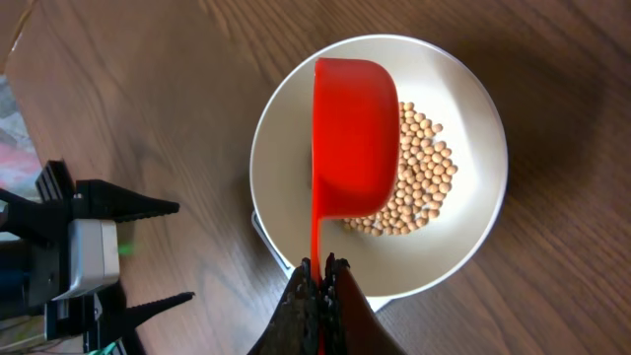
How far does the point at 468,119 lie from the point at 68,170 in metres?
0.640

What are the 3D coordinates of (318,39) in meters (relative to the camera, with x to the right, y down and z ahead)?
(0.007, -0.144, 0.338)

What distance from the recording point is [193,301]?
0.400 meters

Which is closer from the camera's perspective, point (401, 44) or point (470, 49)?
point (401, 44)

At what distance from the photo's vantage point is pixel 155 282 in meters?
0.436

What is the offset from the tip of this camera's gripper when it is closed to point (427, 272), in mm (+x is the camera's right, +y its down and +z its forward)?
(69, 23, 97)

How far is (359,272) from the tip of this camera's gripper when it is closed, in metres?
0.137

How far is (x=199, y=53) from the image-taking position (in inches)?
16.59

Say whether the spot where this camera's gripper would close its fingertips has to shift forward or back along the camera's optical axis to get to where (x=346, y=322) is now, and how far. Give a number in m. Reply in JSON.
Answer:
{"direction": "back", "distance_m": 0.033}

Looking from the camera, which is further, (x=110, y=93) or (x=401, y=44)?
(x=110, y=93)

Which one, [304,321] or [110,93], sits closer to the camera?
[304,321]

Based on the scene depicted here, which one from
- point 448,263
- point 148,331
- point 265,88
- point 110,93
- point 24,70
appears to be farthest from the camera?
point 24,70

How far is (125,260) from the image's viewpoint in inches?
18.48

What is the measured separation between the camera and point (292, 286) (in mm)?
86

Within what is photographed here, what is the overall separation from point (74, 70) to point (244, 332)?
1.800 ft

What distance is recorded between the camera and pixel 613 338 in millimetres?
218

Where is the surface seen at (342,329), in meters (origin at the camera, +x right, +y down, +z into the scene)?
(0.006, 0.029, 0.061)

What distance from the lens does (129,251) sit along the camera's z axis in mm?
466

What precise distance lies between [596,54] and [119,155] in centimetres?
56.9

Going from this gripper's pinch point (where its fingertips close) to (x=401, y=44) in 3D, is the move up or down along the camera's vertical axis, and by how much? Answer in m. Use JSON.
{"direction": "up", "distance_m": 0.116}

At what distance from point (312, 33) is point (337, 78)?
0.274 m

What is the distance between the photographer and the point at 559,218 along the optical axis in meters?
0.235

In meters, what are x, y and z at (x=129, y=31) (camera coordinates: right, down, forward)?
(-0.287, -0.227, 0.498)

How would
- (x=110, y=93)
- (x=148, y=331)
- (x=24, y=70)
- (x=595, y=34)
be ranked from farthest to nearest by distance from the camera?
(x=24, y=70), (x=110, y=93), (x=148, y=331), (x=595, y=34)

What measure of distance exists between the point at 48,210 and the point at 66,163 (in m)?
0.459

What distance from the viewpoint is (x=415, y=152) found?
244 millimetres

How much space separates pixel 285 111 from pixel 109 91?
415mm
